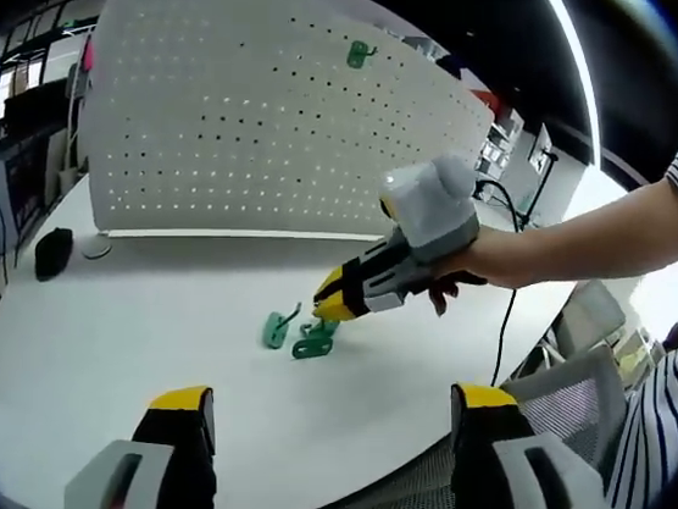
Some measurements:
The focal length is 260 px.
Does pixel (x=444, y=129) fall at a range of less than 0.3 m from the camera?
Answer: No.
quick q: pixel (x=167, y=321) farther from cam than pixel (x=394, y=376)?
Answer: No.
Say how much deeper pixel (x=179, y=242) sits than pixel (x=377, y=446).
Answer: By about 0.142 m.
quick q: pixel (x=285, y=472) under 0.07 m from the cam?
Answer: No.
Camera-to-pixel (x=432, y=225) range?
Answer: Around 0.183 m.
Estimate the real-world distance between pixel (x=432, y=225) and pixel (x=285, y=472).
Answer: Around 0.226 m, point to point.
How far from pixel (x=179, y=242) is pixel (x=167, y=321)?
Answer: Roughly 0.150 m.
